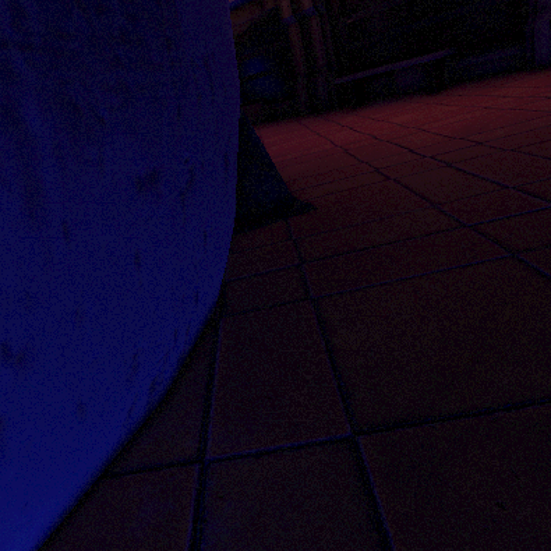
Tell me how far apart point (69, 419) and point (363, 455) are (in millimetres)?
762

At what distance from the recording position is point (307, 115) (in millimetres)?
11048

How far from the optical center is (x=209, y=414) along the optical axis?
148 centimetres

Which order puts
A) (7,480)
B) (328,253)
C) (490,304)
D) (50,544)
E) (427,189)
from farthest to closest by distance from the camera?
1. (427,189)
2. (328,253)
3. (490,304)
4. (50,544)
5. (7,480)

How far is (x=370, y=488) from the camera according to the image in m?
1.12

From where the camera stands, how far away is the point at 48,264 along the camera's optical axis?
0.87 m

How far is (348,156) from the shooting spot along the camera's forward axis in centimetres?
499

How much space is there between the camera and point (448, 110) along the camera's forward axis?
20.3 ft

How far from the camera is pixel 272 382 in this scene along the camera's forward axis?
5.17 feet

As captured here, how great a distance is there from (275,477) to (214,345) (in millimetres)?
782

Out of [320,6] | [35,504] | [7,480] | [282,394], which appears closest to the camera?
[7,480]

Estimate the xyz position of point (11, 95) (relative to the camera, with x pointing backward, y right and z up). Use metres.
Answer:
(-0.73, -0.46, 0.31)

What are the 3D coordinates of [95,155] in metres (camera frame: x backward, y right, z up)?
(-0.94, -0.40, 0.26)

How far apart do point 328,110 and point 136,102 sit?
33.8 ft

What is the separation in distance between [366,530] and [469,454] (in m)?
0.33

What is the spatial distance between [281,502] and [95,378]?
1.84 feet

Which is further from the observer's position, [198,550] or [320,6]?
[320,6]

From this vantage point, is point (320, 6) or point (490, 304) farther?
point (320, 6)

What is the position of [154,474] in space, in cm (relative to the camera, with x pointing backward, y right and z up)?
(-128, -36, -59)

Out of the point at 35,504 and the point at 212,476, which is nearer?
the point at 35,504

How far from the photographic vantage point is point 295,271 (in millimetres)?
2433

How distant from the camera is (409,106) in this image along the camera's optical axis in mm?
7610

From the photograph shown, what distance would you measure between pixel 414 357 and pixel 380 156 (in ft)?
11.2
